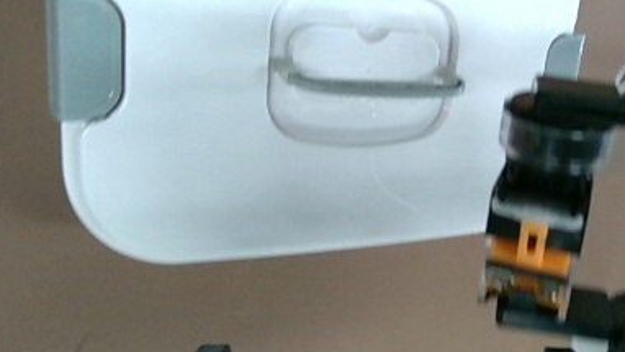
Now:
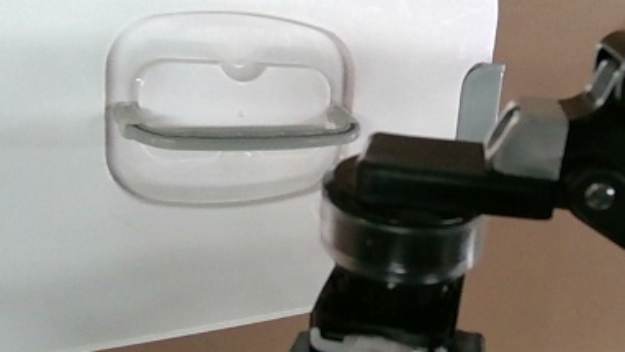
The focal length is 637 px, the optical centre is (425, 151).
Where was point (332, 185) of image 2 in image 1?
[513, 105]
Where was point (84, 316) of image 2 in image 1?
[243, 230]
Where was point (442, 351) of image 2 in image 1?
[580, 217]
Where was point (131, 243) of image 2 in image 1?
[281, 172]
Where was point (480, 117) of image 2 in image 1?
hidden
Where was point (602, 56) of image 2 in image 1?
out of view
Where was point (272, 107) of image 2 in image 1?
[393, 65]
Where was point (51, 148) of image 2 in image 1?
[228, 92]
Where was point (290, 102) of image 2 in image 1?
[407, 62]
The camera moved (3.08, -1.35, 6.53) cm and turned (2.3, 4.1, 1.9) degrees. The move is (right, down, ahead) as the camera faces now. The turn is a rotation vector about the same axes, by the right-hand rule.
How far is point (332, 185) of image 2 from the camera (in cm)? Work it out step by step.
Match in image 1: (513, 105)
Lens distortion: small
With the camera's turn undone = (513, 105) rotated by (-2.3, -4.1, -1.9) degrees = (466, 129)
Shift in x = 466 − 332 = 134 px
Pixels from centre = 466 − 425 = 41 px
Depth = (focal length × move right − pixels from centre × move ahead) ÷ shift = (637 × 3.08 − 41 × 6.53) ÷ 134 = (1961.96 − 267.73) ÷ 134 = 1694.23 ÷ 134 = 12.6 cm
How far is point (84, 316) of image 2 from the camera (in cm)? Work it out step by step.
Match in image 1: (243, 230)
Lens distortion: small
With the camera's turn undone = (243, 230) rotated by (-2.3, -4.1, -1.9) degrees = (195, 265)
Shift in x = 195 − 84 = 111 px
Pixels from centre = 195 − 425 = -230 px
Depth = (focal length × move right − pixels from centre × move ahead) ÷ shift = (637 × 3.08 − (-230) × 6.53) ÷ 111 = (1961.96 − (-1501.9)) ÷ 111 = 3463.86 ÷ 111 = 31.2 cm
